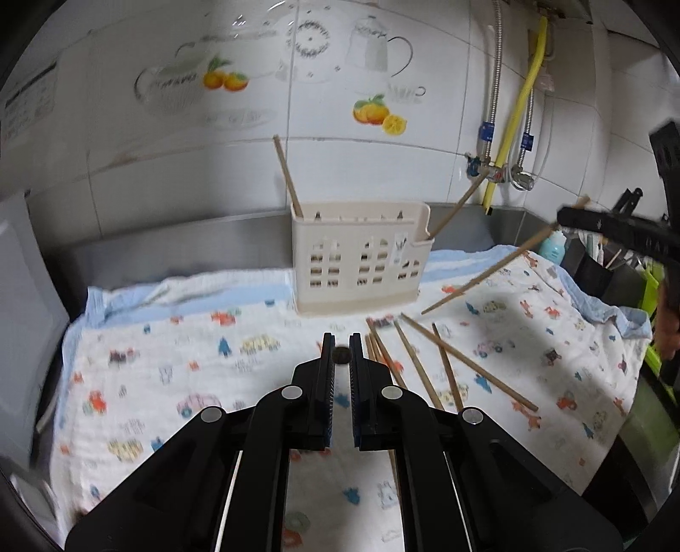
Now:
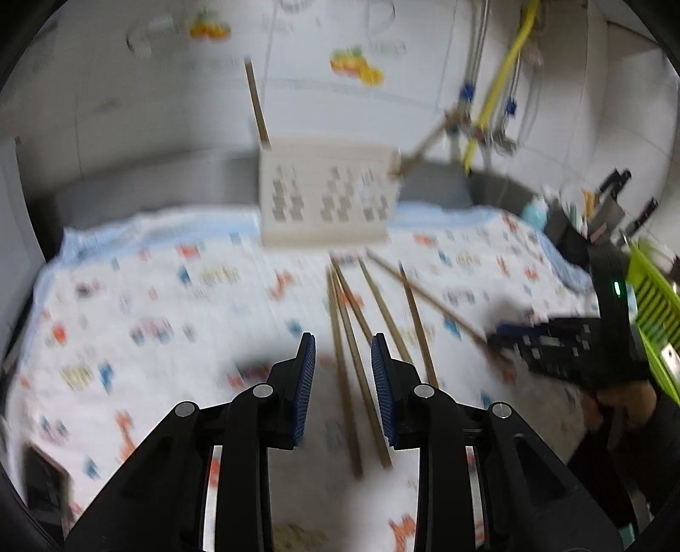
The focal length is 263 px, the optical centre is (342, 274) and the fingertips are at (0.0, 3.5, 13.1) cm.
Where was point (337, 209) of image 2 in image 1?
[371, 271]
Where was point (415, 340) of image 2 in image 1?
[451, 400]
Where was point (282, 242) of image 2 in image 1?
[319, 308]
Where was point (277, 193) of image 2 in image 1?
[312, 260]
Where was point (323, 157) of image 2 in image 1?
[356, 222]
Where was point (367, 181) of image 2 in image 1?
[399, 242]
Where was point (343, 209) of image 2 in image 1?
[377, 271]
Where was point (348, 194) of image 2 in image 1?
[381, 255]
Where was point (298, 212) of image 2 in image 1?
[333, 277]
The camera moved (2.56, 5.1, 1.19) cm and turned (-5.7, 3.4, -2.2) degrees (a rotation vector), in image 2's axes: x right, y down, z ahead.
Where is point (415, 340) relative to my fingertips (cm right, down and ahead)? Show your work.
Same point in image 1: (451, 400)
Lens distortion: too large to triangulate
Estimated depth ≈ 26.5 cm
Right of the camera ≈ 7.7 cm
Down from the camera ≈ 7.0 cm
Offset = (right, down, depth) - fingertips = (7.7, 7.0, 26.5) - (0.0, 3.5, 13.1) = (7.7, 3.5, 13.4) cm
If I closed now, would that point be between the fingertips? no
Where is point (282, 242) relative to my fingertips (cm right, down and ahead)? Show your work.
Same point in image 1: (319, 308)
Lens distortion: small
Without the rotation = (319, 308) rotated by (5.7, -3.4, 2.2) degrees = (303, 281)
Shift in y = 281 - 242 = 39 px
Pixels from centre = 281 - 274 = 7 px
Depth = (focal length * move down - pixels from centre * move ahead) / shift = (263 * 5.1 - 7 * 1.19) / 39 = (1341.3 - 8.33) / 39 = 1332.97 / 39 = 34.2 cm
Right of the camera ≈ -8.0 cm
Down from the camera ≈ -4.3 cm
Offset = (right, down, depth) - fingertips = (-8.0, -4.3, 34.2) - (0.0, 3.5, 13.1) = (-8.0, -7.8, 21.1) cm
If I closed now, would that point be between the fingertips? no
